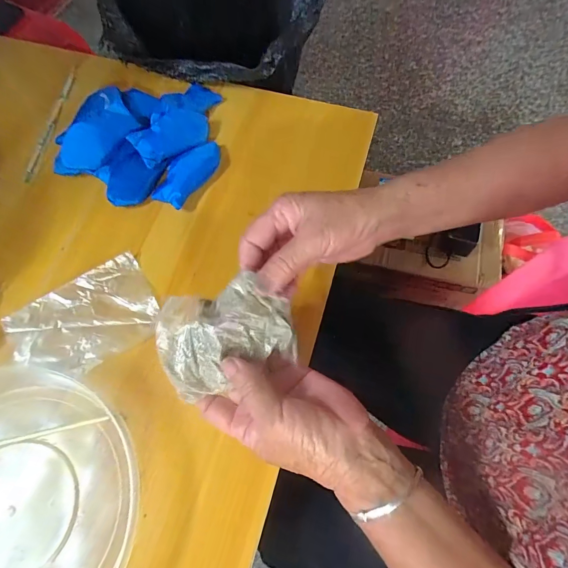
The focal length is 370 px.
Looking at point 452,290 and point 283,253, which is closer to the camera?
point 283,253

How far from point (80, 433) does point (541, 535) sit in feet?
1.21

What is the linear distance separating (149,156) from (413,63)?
1171 millimetres

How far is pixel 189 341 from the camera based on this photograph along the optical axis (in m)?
0.28

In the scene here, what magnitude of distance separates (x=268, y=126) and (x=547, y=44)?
1.34m

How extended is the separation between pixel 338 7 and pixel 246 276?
60.44 inches

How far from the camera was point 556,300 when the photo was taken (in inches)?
16.67

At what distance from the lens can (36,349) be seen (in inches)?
14.32

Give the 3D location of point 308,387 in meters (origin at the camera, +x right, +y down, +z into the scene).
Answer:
(0.019, 0.079, 0.281)

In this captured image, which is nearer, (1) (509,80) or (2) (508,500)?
(2) (508,500)

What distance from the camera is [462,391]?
0.38 m

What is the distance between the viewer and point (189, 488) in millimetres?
318

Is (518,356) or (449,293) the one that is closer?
(518,356)

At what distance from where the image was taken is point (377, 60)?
1256mm

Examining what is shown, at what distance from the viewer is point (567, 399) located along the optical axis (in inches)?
9.83

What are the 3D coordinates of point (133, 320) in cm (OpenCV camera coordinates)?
(-15.5, 3.8, 37.5)

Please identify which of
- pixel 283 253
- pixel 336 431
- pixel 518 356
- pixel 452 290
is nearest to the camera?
pixel 336 431

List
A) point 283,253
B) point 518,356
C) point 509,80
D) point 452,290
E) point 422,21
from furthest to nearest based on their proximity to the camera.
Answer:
point 422,21
point 509,80
point 452,290
point 518,356
point 283,253

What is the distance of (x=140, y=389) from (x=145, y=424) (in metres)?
0.03

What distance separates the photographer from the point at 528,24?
4.239 ft

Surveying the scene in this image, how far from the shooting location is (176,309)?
291 millimetres

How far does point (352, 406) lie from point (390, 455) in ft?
0.13

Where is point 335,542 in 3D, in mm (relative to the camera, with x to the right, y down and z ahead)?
(48, 241, 342)
